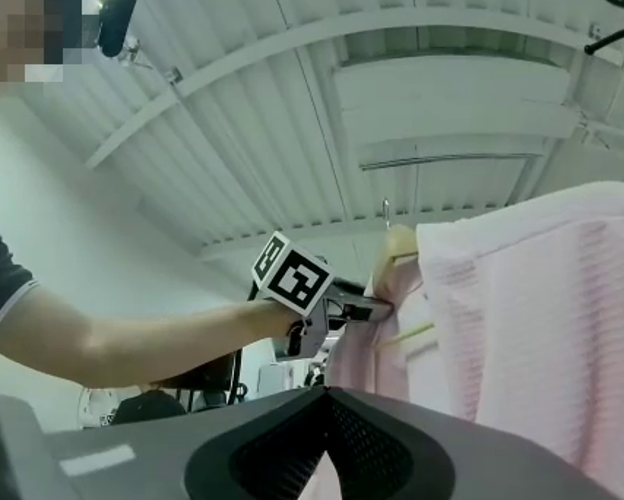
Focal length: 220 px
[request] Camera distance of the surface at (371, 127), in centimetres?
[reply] About 130.0 cm from the camera.
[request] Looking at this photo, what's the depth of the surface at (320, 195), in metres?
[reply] The surface at (320, 195) sits about 2.261 m away.
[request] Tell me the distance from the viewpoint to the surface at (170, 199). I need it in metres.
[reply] Depth: 2.403 m.
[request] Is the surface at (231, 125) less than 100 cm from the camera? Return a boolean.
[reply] False
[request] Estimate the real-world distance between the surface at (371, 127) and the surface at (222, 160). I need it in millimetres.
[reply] Just about 1342 mm.
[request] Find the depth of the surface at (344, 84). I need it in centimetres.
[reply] Maybe 110.5 cm.
